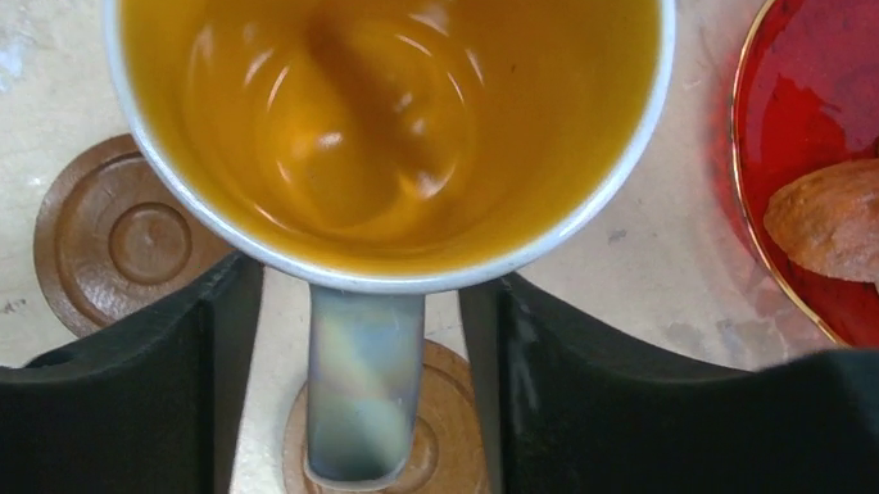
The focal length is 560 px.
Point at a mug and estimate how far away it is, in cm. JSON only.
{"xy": [389, 41], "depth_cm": 14.3}
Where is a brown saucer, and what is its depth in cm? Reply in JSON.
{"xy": [121, 247], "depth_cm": 27.1}
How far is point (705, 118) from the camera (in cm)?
29.5
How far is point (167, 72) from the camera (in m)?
0.098
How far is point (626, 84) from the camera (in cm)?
9.0
